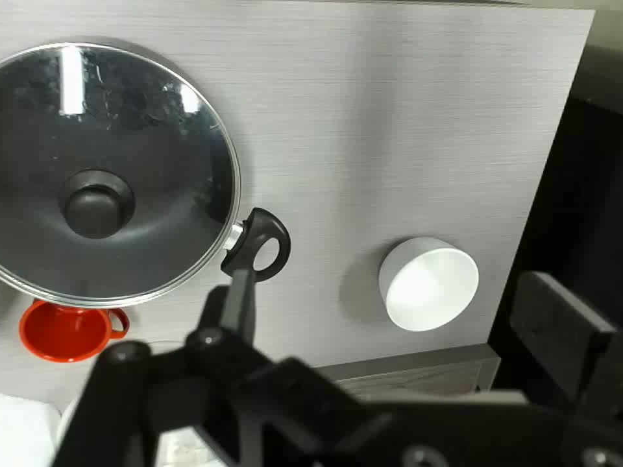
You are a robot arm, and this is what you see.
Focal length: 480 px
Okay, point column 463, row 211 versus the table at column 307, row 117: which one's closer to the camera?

The table at column 307, row 117.

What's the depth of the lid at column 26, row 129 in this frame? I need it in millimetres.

Approximately 366 mm.

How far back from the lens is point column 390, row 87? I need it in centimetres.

Approximately 55.7 cm.

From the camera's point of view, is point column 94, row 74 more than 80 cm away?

No.

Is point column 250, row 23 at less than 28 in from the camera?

Yes.

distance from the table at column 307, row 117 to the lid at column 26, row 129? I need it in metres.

Approximately 0.289 m.

